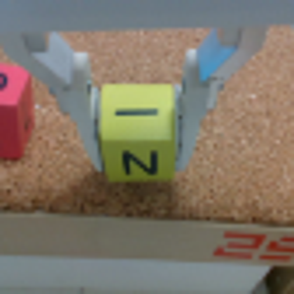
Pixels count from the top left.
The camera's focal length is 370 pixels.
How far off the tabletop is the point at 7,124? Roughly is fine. Its height is 2 cm.
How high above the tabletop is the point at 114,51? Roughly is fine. It's 0 cm up.
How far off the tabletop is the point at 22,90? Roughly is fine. Its height is 4 cm.
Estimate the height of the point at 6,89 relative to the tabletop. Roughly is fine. It's 4 cm up.
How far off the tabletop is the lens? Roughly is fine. It's 15 cm up.
